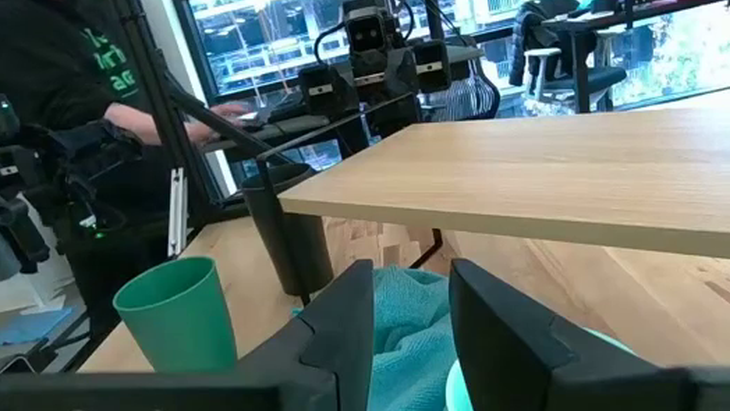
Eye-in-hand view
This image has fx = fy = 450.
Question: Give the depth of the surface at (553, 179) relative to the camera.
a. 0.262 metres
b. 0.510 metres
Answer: a. 0.262 metres

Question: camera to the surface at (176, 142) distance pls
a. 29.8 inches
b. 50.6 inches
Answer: a. 29.8 inches

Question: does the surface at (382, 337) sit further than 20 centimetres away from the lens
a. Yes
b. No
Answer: a. Yes

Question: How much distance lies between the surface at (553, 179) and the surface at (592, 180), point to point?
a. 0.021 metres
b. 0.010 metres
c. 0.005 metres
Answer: a. 0.021 metres

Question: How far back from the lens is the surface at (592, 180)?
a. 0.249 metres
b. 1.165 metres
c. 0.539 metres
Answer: a. 0.249 metres

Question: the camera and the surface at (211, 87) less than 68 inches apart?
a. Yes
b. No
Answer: b. No

